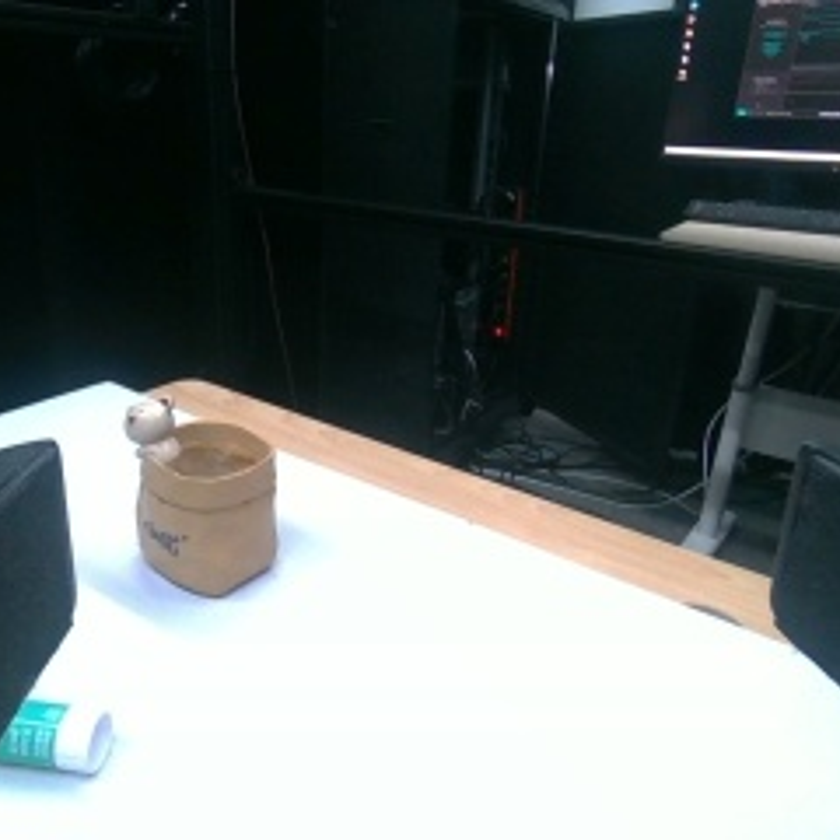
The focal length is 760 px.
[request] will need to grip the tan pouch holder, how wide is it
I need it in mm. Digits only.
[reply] 75
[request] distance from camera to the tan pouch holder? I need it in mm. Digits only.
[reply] 407
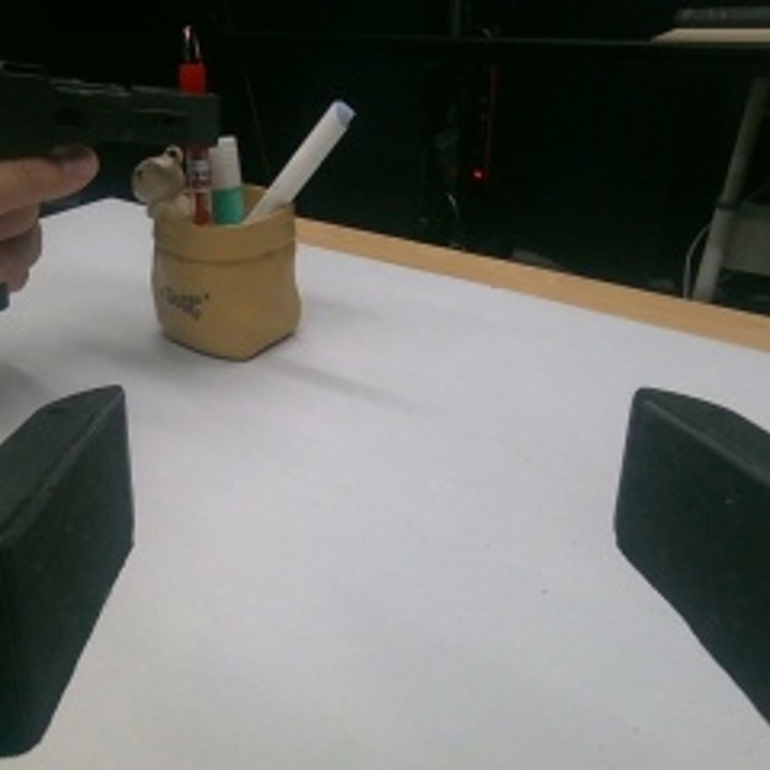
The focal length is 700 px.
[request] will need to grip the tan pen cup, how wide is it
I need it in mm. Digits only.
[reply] 78
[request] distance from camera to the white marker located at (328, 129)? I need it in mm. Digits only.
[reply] 335
